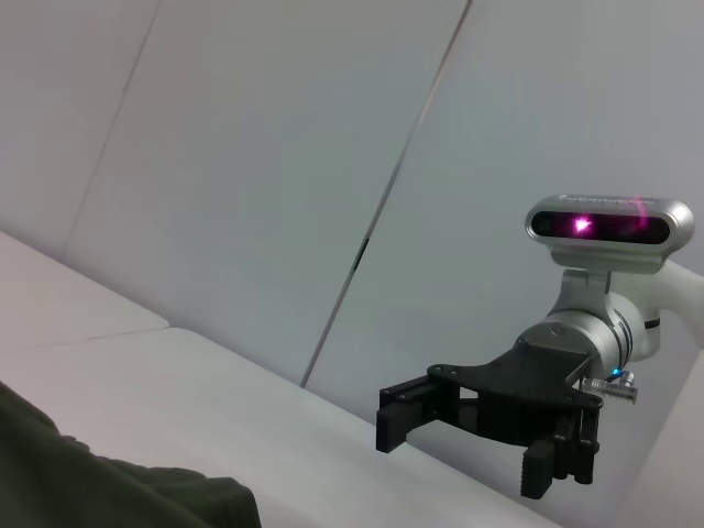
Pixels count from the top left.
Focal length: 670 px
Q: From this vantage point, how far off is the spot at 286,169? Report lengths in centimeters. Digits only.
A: 84.9
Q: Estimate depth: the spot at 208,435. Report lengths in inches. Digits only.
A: 22.9
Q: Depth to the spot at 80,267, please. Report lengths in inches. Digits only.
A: 36.0
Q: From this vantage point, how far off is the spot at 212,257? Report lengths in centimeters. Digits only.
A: 87.3
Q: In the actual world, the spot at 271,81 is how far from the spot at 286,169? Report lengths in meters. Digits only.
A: 0.113
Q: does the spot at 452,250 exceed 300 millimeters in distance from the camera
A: Yes
